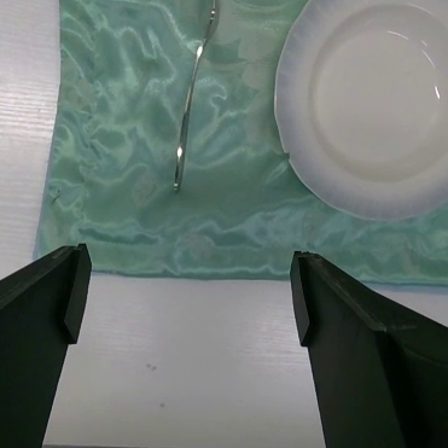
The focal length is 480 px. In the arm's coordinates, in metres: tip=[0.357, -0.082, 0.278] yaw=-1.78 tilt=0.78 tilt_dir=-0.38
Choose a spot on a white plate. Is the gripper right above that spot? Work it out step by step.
White plate: pixel (393, 73)
Going straight down, the gripper lands at: (152, 190)
Gap right in the image ~ 0.208 m
Gap up in the image ~ 0.102 m
Image right, in the arm's axes = (cos(yaw), sin(yaw)) = (cos(-1.78), sin(-1.78)) = (-0.208, -0.978)
Image up, in the arm's axes = (-sin(yaw), cos(yaw)) = (0.978, -0.208)
Move = gap right * image right + gap up * image up = 0.208 * (-0.208, -0.978) + 0.102 * (0.978, -0.208) = (0.056, -0.225) m
New position = tip + move = (0.357, -0.082) + (0.056, -0.225) = (0.413, -0.307) m
Distance to move = sqrt(0.056**2 + (-0.225)**2) = 0.232 m
Lined up (within 0.02 m)? 0.232 >= 0.02, so no
